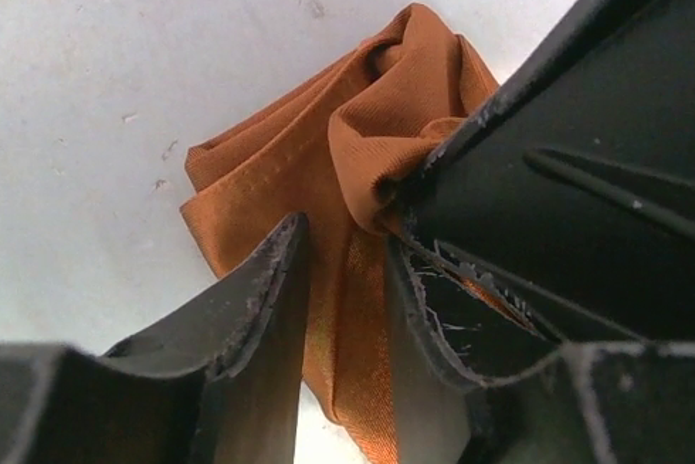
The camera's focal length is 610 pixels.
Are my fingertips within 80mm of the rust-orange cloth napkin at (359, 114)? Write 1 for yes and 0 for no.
1
